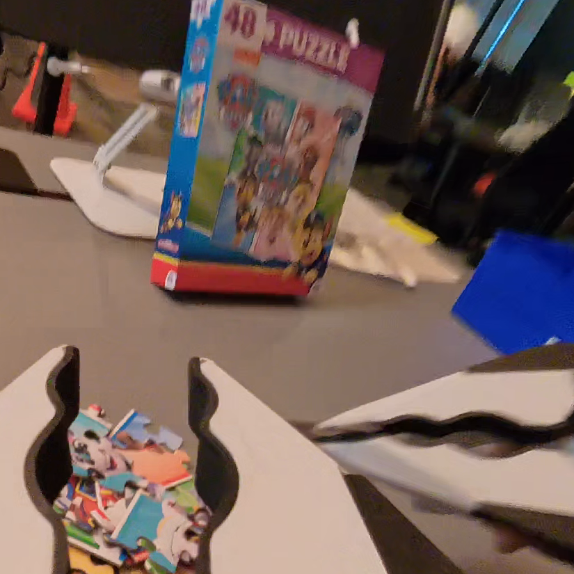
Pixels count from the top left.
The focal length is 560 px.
The image puts the point at (186, 248) at a depth of forty-eight centimetres.
Going straight from the point at (339, 279) to the point at (148, 506) covers forty-nine centimetres.
Seen from the camera, the point at (148, 506) lies at a depth of twenty-five centimetres.
Of the point at (339, 279) and the point at (323, 168), the more remote from the camera is the point at (339, 279).
A string stretched from the point at (323, 168) to the point at (186, 248) would measure fifteen centimetres.
In camera coordinates, the point at (453, 76) has a depth of five hundred forty-one centimetres.
Measured from the camera, the point at (238, 289) is fifty-two centimetres away.
